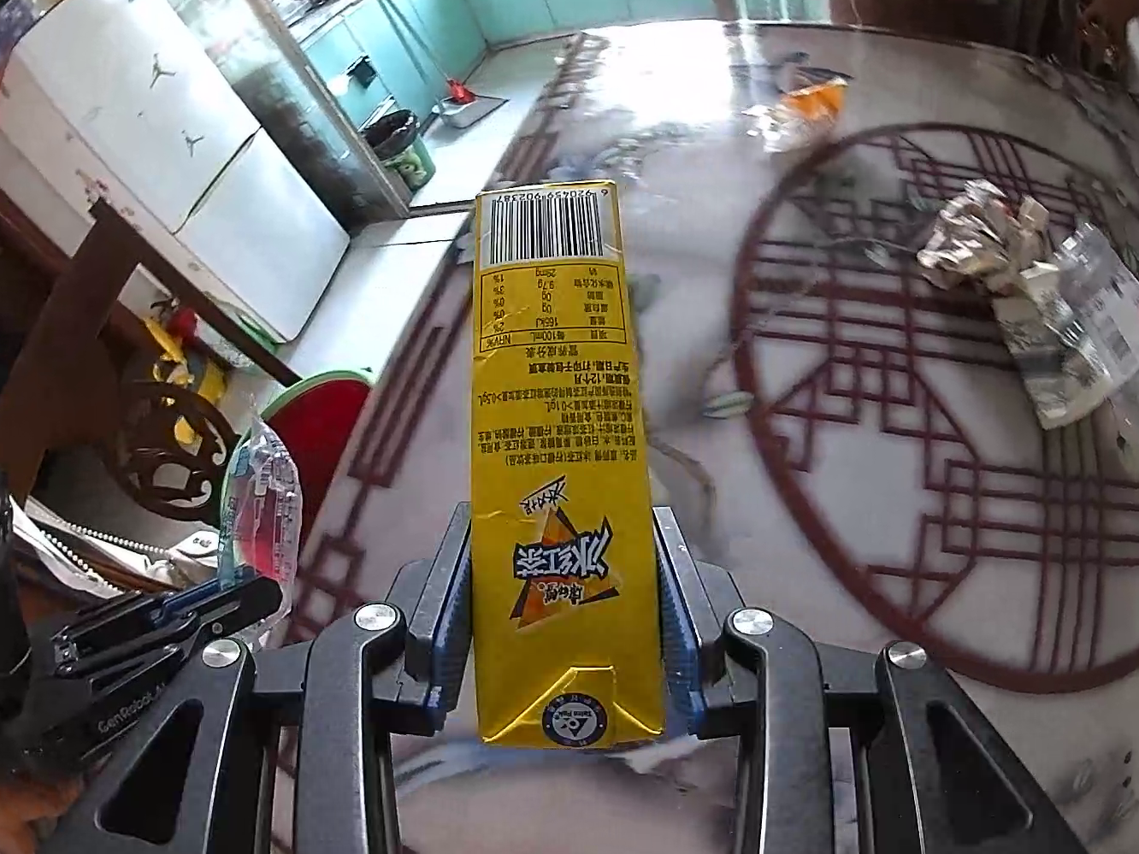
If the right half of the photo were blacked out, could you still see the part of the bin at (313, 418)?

yes

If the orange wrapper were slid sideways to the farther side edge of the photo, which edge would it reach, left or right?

left

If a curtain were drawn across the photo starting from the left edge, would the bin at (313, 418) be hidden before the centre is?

yes

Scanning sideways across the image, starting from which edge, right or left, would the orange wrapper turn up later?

left

